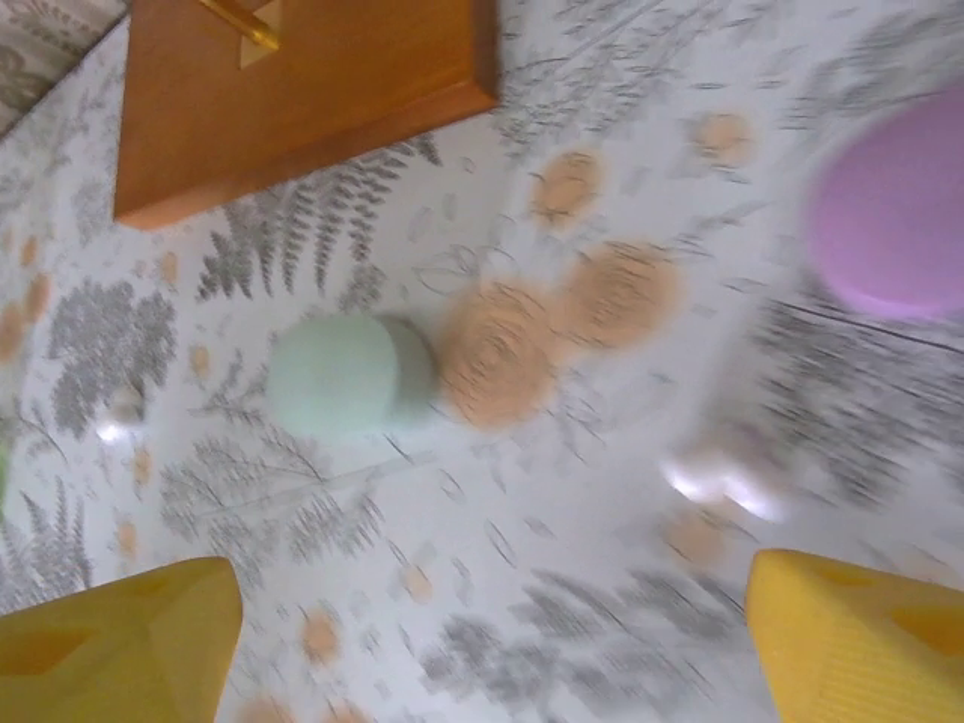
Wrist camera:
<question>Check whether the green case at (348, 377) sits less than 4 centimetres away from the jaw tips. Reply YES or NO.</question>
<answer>NO</answer>
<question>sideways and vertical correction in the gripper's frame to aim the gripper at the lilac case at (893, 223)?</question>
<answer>3.1 inches right, then 1.9 inches up</answer>
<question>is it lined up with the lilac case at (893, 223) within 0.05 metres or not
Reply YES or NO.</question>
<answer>NO</answer>
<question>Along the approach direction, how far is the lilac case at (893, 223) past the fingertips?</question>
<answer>approx. 1.7 inches</answer>
